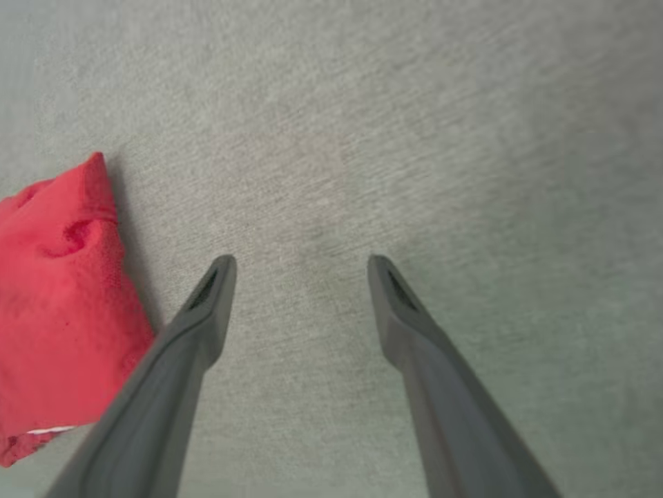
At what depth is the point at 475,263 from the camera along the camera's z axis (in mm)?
119

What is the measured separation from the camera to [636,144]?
10.3cm

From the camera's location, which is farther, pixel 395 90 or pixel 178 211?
pixel 178 211

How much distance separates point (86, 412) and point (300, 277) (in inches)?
5.22

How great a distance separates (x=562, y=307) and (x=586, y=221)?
0.027 meters

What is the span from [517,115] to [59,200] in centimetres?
19.8

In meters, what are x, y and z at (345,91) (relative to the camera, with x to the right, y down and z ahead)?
(0.005, -0.061, 0.130)

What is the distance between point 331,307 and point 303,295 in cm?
1.3

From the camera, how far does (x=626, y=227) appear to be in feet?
0.345

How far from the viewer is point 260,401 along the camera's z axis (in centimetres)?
15.1

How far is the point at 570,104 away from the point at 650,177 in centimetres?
3.1

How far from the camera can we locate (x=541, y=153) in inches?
4.38

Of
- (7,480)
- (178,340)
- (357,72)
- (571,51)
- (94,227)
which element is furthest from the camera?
(7,480)

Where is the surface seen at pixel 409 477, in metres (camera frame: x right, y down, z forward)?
(0.030, 0.087, 0.131)

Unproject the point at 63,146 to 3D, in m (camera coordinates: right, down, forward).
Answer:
(-0.168, -0.065, 0.194)

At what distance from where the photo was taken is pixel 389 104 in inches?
4.94

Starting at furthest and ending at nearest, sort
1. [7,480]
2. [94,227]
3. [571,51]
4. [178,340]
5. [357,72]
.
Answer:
1. [7,480]
2. [94,227]
3. [357,72]
4. [571,51]
5. [178,340]

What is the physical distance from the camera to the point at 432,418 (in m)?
0.067

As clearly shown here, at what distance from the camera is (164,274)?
0.538 ft

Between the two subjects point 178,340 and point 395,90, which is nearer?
point 178,340

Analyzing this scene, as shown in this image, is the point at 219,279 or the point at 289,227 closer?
the point at 219,279

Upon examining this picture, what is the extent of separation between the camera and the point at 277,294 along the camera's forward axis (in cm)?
14.4

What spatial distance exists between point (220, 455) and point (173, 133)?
16.0 centimetres
